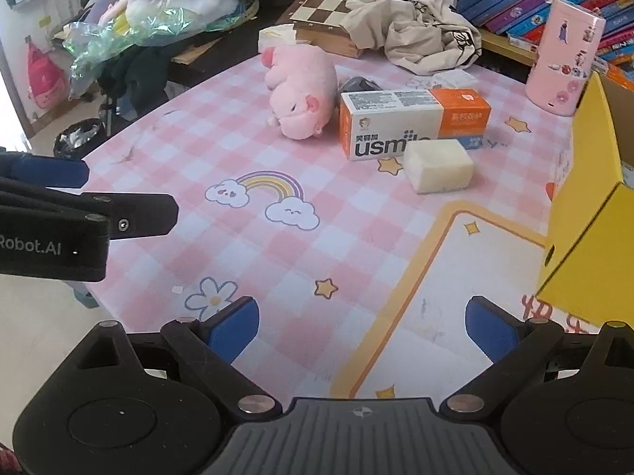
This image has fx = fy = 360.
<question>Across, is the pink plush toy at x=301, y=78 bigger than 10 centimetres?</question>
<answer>No.</answer>
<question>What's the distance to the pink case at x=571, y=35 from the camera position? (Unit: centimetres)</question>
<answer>About 36 centimetres.</answer>
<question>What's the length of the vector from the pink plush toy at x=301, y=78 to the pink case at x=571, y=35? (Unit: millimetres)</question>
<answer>About 350 millimetres.</answer>
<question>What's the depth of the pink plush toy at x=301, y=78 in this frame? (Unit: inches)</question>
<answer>About 12 inches.</answer>
